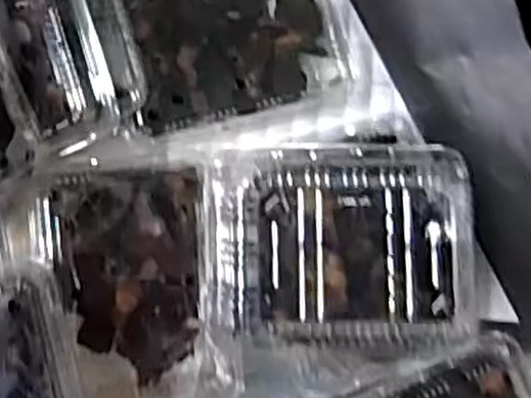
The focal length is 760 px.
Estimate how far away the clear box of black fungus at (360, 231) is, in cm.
49.0
